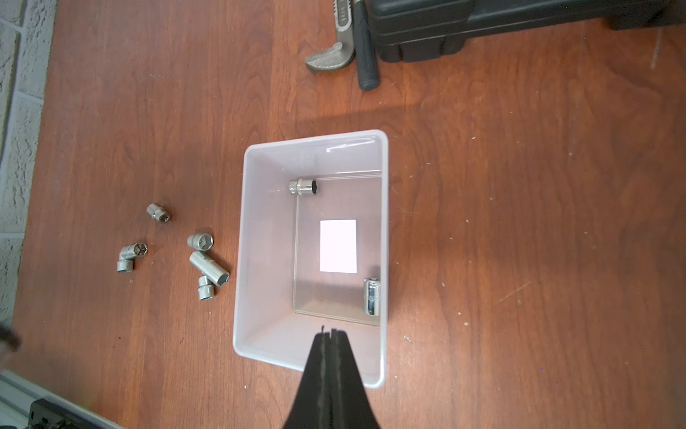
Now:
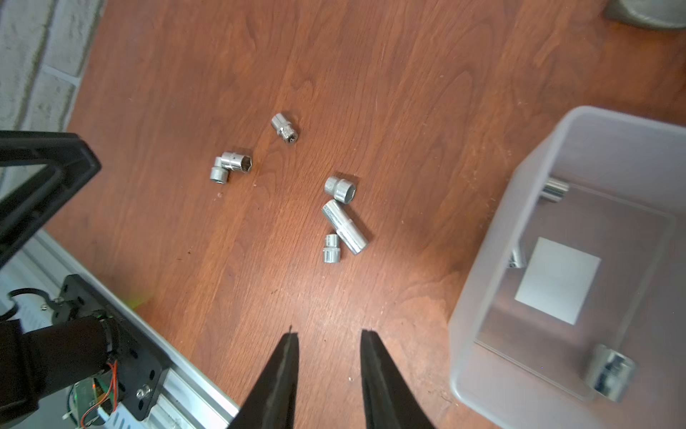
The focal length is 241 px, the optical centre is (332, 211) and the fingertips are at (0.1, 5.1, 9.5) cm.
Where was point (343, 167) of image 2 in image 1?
[202, 224]
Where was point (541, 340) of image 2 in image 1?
[344, 293]
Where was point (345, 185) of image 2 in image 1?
[198, 237]
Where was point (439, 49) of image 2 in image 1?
[236, 123]
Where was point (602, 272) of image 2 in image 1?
[359, 228]
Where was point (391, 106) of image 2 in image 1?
[220, 170]
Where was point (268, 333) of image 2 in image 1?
[185, 377]
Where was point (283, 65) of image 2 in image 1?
[152, 168]
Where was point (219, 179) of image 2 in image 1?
[125, 269]
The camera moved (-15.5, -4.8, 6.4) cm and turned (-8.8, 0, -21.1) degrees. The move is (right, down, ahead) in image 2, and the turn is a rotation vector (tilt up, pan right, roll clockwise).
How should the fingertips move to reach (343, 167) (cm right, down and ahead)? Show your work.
Match in image 1: (202, 224)
Lens distortion: small
Without the rotation = (202, 224) rotated by (8.8, 0, 21.1) degrees = (211, 139)
Parallax in x = 211 − 343 = -132 px
Pixels from centre = 211 − 332 = -121 px
Depth = (focal length × move right − pixels from centre × move ahead) ÷ parallax = (241 × (-15.5) − (-121) × 6.4) ÷ (-132) = (-3735.5 − (-774.4)) ÷ (-132) = -2961.1 ÷ (-132) = 22.4 cm
Right of the camera ≈ 1.1 cm
Down from the camera ≈ -3.8 cm
From the fingertips = (right, down, depth) − fingertips = (1.1, -3.8, 22.4) − (0.1, 5.1, 9.5) = (1.0, -8.9, 12.9) cm
Between the fingers? no
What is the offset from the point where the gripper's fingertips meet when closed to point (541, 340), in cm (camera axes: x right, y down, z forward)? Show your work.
Match in image 1: (344, 293)
Lens distortion: small
Without the rotation = (344, 293) rotated by (8.8, 0, 21.1) degrees = (321, 253)
Parallax in x = 321 − 541 = -220 px
Pixels from centre = 321 − 332 = -11 px
Depth = (focal length × move right − pixels from centre × move ahead) ÷ parallax = (241 × (-15.5) − (-11) × 6.4) ÷ (-220) = (-3735.5 − (-70.4)) ÷ (-220) = -3665.1 ÷ (-220) = 16.7 cm
Right of the camera ≈ 14.6 cm
Down from the camera ≈ 8.4 cm
From the fingertips = (right, down, depth) − fingertips = (14.6, 8.4, 16.7) − (0.1, 5.1, 9.5) = (14.5, 3.3, 7.2) cm
Between the fingers? no
